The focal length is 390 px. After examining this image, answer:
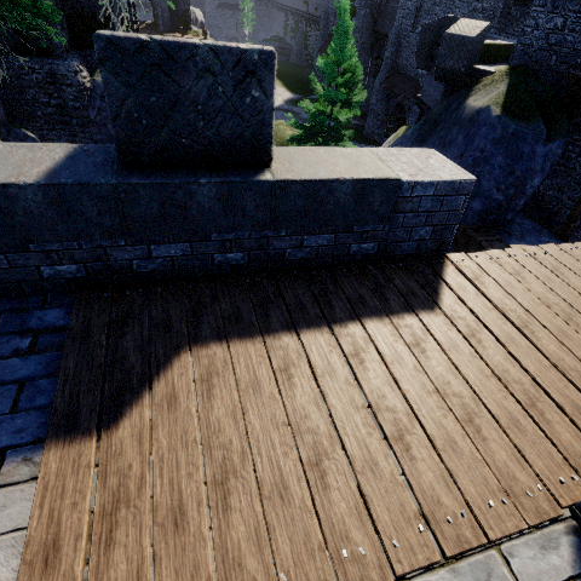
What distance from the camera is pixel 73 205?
3.39 metres

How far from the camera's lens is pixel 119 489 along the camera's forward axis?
2.35 meters

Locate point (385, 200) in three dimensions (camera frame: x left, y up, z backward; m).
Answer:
(-1.03, 0.95, -4.13)

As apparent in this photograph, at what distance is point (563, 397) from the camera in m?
3.10

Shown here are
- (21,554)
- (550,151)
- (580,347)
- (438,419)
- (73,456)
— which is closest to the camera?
(21,554)

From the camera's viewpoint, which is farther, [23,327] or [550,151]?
[550,151]

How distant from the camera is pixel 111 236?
11.9 feet

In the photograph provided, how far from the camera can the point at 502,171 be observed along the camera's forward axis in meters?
14.0

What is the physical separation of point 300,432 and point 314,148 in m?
3.18

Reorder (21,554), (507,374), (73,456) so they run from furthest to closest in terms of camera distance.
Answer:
(507,374) > (73,456) > (21,554)

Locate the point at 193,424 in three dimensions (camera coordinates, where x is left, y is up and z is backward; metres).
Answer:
(0.67, -0.95, -2.73)

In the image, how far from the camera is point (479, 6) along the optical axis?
2919 centimetres

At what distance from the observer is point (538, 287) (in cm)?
442

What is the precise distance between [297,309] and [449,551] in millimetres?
2310

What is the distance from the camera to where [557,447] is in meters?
2.73

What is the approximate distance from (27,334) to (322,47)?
59.4 metres

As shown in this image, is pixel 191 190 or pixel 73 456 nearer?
pixel 73 456

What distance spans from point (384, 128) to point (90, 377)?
42894mm

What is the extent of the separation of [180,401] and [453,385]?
220 centimetres

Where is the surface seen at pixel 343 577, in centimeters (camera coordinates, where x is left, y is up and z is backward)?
(-29, -158, -202)

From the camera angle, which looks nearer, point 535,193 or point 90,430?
point 90,430

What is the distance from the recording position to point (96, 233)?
3577mm

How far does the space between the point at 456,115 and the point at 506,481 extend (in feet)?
54.9
